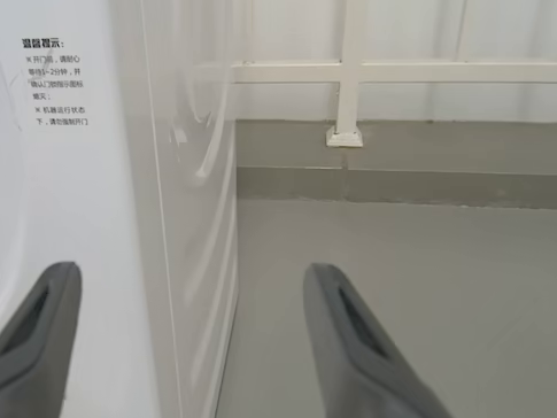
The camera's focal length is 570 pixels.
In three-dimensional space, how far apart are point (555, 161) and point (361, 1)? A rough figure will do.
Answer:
approximately 51 cm
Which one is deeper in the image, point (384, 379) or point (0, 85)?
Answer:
point (0, 85)
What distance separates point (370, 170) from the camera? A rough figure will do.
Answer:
approximately 121 cm
